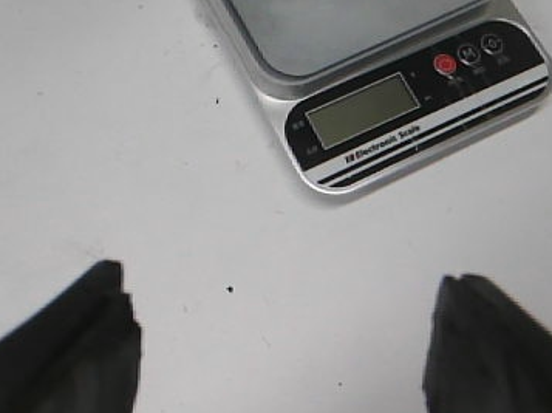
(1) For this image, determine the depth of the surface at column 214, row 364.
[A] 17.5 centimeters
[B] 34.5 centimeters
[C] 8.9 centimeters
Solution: B
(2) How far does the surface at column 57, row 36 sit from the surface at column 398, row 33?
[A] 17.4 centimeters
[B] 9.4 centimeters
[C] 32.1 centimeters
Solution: A
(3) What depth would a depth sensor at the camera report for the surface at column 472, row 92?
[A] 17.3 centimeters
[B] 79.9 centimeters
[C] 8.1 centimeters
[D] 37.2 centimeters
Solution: D
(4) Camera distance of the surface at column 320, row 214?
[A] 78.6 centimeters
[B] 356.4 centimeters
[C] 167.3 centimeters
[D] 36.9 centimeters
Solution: D
